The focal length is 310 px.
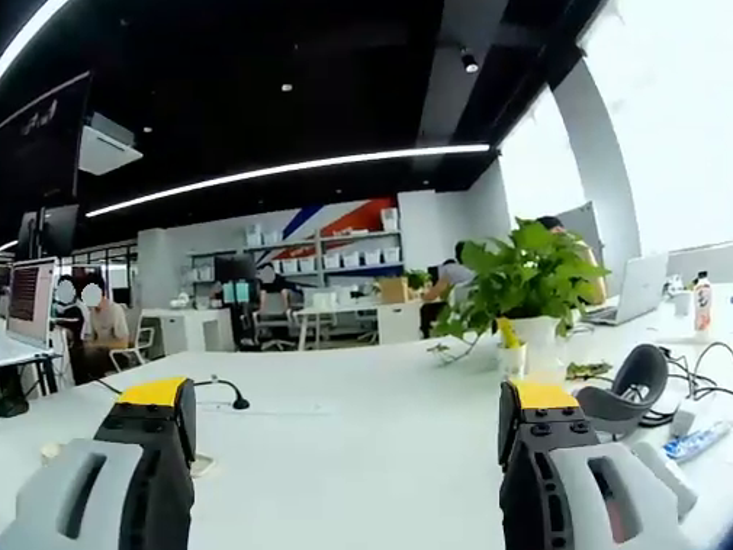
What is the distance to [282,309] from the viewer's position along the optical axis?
455.4 cm

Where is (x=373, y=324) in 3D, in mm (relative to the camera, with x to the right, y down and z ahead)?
(113, 754, 4649)

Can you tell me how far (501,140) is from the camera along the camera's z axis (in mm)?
3423

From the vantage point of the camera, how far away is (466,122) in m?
3.334

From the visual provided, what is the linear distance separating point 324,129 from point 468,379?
136.26 inches

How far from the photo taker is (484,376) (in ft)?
2.151

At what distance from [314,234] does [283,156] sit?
165.8cm

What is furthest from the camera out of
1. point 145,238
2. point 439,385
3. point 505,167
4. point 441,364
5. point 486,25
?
point 145,238

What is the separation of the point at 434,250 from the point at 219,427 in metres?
4.791

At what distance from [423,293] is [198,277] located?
3.989m

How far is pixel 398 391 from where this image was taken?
65.6 cm

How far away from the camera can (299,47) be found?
198.1cm

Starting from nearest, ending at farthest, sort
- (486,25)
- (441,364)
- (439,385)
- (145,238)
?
(439,385) → (441,364) → (486,25) → (145,238)

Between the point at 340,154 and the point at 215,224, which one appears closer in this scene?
the point at 340,154

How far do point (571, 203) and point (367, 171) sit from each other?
317.7 centimetres

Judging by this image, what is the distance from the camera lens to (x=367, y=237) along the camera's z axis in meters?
5.133

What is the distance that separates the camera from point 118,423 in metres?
0.063

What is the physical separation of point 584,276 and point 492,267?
0.235m

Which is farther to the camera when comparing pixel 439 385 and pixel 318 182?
pixel 318 182

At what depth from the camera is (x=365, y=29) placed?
6.132 feet

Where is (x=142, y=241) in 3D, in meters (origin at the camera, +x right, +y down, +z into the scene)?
(-4.169, -0.533, 4.620)

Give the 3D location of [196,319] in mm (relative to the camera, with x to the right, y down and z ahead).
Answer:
(-2011, 579, 3249)

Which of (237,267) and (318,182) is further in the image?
(318,182)
